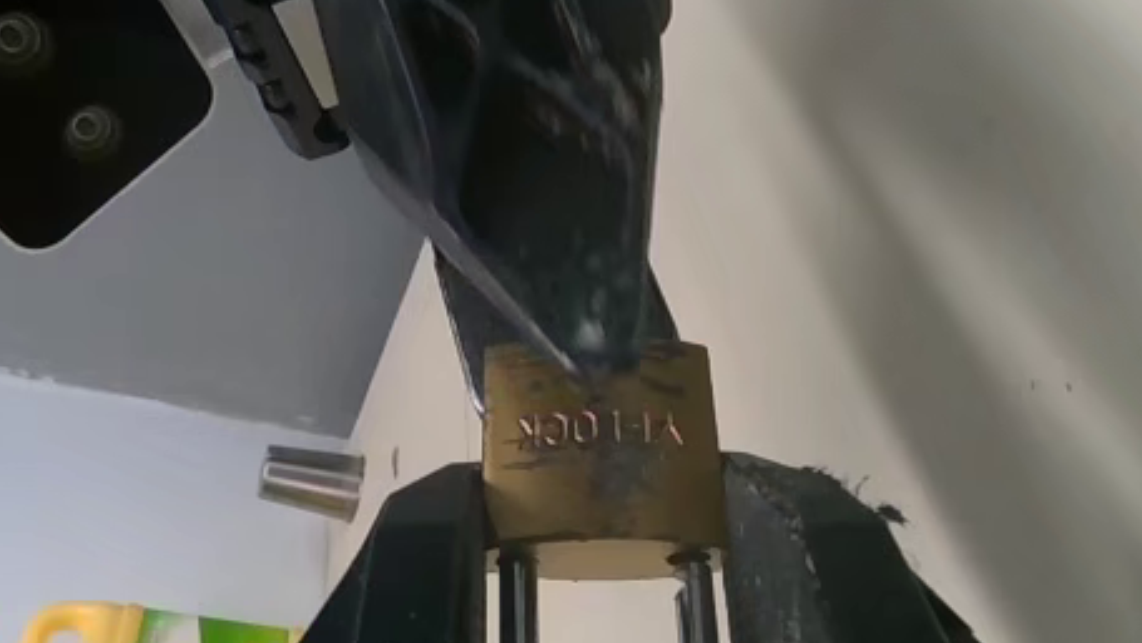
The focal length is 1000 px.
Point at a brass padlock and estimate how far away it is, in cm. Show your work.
Pixel: (601, 473)
Opposite edges: (483, 463), (718, 459)
Size in pixels = sqrt((718 - 483)^2 + (463 - 459)^2) = 235 px
Real size ≈ 2.3 cm
Distance from the camera = focal length * real size / size in pixels = 1000 * 2.3 / 235 = 9.8 cm
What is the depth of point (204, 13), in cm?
15.1
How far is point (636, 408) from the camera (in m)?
0.10
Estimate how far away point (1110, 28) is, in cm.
16.1
